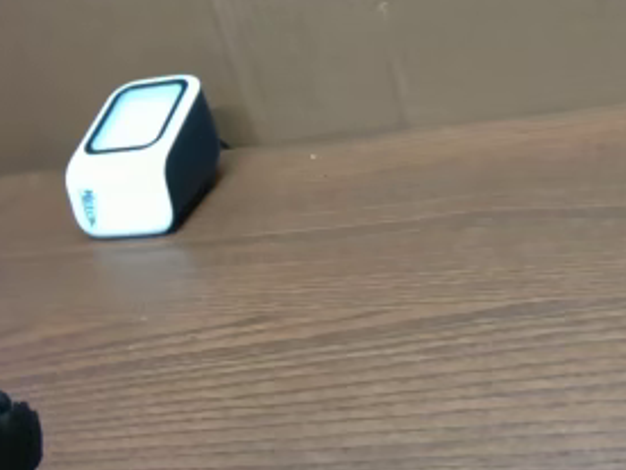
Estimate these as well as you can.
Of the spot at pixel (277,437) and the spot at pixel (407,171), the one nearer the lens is the spot at pixel (277,437).
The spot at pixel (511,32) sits 22.5 in from the camera.
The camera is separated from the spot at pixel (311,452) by 14.0 in.
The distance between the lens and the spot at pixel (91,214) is 23.7 in.
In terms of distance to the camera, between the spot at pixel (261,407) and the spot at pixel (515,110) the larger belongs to the spot at pixel (515,110).
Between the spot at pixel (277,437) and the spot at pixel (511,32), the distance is 14.7 in.
